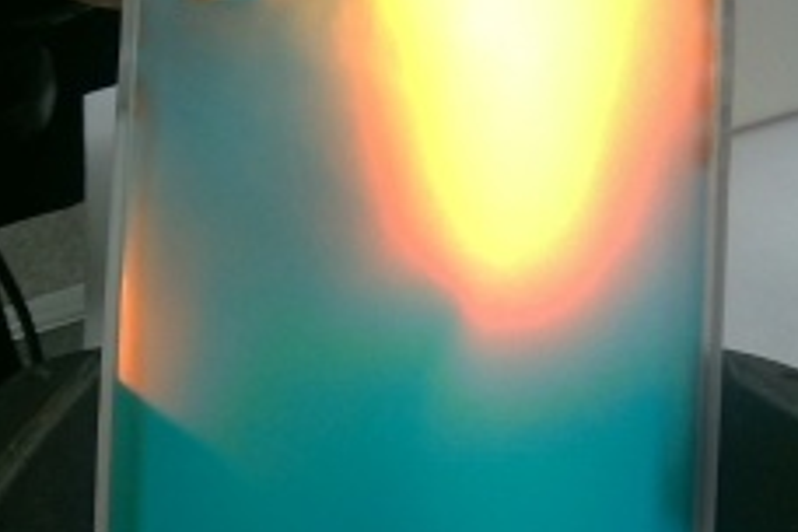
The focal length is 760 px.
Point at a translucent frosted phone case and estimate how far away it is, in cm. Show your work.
Pixel: (407, 348)
Endpoints: (109, 347), (707, 366)
Size in the image = √((707 − 109)² + (366 − 347)²) = 598 px
Real size ≈ 6.3 cm
Distance = focal length × real size / size in the image = 760 × 6.3 / 598 = 8.0 cm
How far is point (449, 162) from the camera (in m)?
0.080
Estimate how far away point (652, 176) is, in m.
0.079
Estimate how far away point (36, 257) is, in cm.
170.4
